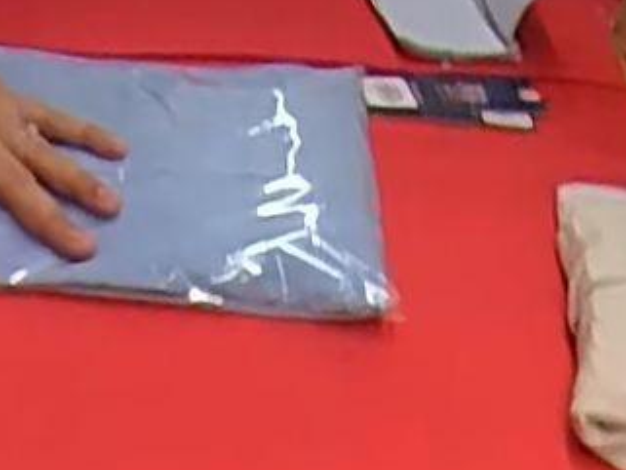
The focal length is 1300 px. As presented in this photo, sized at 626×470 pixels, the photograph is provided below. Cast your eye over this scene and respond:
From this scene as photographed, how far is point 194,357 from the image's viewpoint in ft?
2.083

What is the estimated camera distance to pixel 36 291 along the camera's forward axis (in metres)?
0.624

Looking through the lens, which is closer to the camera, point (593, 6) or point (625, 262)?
point (625, 262)

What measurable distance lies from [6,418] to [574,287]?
0.287m

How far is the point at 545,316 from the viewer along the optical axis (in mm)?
646

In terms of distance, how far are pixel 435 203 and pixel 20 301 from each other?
23.4 cm

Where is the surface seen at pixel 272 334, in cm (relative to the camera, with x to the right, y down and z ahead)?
(-2.0, 4.9, 64.0)

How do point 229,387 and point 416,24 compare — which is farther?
point 416,24

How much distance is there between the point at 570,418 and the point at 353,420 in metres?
0.099

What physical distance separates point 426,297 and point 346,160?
83mm

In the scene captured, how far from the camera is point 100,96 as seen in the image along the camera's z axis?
741mm

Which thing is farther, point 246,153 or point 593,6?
point 593,6

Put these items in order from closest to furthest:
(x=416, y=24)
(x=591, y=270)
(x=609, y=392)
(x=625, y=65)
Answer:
(x=609, y=392) < (x=591, y=270) < (x=625, y=65) < (x=416, y=24)

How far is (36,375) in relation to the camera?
0.622 metres

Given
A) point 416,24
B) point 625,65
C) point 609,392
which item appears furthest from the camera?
point 416,24

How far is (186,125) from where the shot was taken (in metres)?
0.715

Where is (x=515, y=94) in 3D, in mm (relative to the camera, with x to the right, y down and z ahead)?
(132, -92, 864)

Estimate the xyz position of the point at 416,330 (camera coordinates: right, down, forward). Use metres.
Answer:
(0.050, 0.046, 0.640)

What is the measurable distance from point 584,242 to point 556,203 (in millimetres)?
63

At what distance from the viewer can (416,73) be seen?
2.869ft

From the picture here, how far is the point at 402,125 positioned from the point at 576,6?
19.1 centimetres

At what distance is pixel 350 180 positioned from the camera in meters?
0.670

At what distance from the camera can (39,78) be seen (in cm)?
77.3
